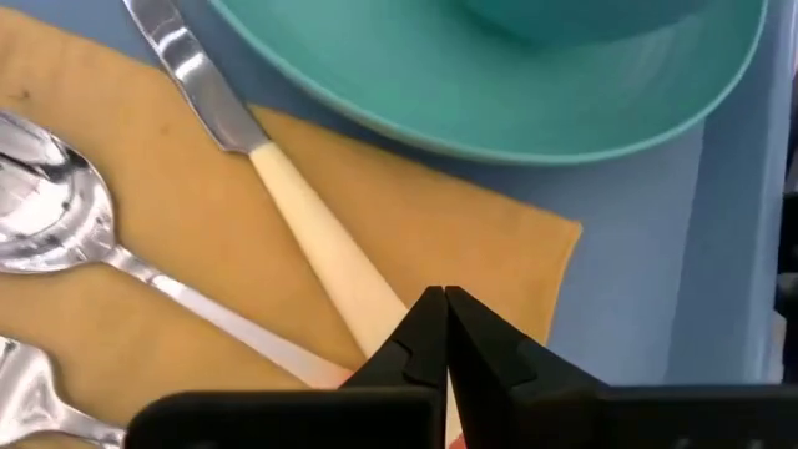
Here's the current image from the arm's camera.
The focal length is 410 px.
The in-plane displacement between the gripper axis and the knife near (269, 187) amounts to 52 millimeters to the left and 24 millimeters up.
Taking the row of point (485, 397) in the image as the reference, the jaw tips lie above it.
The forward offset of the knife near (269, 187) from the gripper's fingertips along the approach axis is 26 millimeters.
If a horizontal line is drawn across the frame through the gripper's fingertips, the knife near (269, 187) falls above it.
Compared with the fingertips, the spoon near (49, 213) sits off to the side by 112 millimeters to the left.
